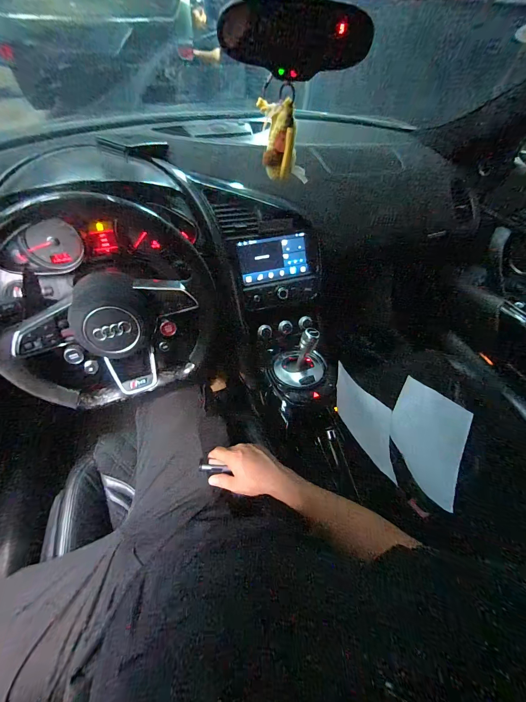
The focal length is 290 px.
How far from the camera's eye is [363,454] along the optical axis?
0.58 meters

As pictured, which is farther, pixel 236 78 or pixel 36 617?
pixel 236 78

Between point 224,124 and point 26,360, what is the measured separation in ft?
2.71

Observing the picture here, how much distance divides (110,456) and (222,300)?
46.1 centimetres

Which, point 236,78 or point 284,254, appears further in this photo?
point 236,78

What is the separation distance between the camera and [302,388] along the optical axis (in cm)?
70.5

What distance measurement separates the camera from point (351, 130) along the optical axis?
0.79 m

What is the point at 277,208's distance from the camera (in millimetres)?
712

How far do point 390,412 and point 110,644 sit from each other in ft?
2.34

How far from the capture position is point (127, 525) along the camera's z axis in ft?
1.73

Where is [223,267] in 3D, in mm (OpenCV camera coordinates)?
(-94, -198, 694)

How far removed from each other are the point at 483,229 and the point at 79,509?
4.025 feet

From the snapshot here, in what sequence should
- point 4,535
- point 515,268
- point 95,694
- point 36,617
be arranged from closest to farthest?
point 95,694 → point 36,617 → point 4,535 → point 515,268

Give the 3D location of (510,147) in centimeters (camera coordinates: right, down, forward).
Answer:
(60.0, -49.2, 70.7)

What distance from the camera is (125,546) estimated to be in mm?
489

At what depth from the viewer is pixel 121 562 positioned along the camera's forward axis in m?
0.48

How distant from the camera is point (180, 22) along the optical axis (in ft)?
2.60

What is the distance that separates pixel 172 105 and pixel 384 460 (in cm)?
118.5

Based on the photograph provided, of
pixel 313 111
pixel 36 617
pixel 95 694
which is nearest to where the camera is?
pixel 95 694

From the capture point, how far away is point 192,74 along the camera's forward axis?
87.7 cm

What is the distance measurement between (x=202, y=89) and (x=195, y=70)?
0.04m

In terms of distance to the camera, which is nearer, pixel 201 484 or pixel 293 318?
pixel 201 484

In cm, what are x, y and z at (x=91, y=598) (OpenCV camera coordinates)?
(-27.2, 39.1, 46.2)
